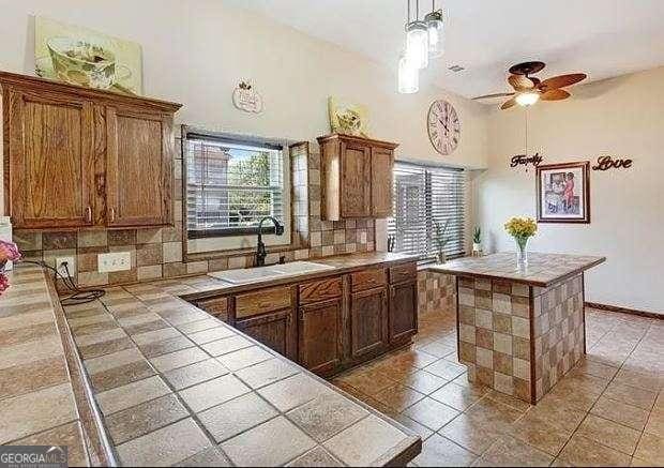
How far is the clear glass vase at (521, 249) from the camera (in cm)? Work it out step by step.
Endpoints: (522, 236), (522, 265)
Physical size ≈ 23.0 cm
Size in the image = 265 − 236 = 29 px
Focal length ≈ 360 px
Distance = focal length × physical size ÷ size in the image = 360 × 23.0 ÷ 29 = 285.5 cm
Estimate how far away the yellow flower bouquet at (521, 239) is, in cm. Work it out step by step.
Endpoints: (509, 218), (526, 263)
Physical size ≈ 38.1 cm
Size in the image = √((526 − 509)² + (263 − 218)²) = 48 px
Distance = focal length × physical size ÷ size in the image = 360 × 38.1 ÷ 48 = 285.8 cm
